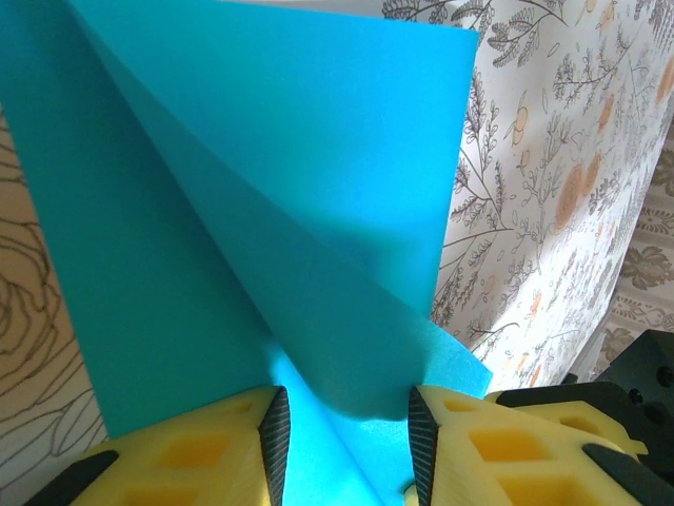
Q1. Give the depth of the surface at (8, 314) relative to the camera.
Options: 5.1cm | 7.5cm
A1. 5.1cm

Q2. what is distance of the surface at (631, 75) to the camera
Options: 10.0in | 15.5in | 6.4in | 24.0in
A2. 10.0in

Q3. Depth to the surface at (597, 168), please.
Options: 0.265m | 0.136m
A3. 0.265m

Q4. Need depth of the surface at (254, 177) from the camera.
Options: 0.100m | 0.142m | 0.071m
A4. 0.071m

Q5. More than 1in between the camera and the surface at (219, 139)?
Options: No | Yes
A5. Yes

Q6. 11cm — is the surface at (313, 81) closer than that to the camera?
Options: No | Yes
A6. Yes

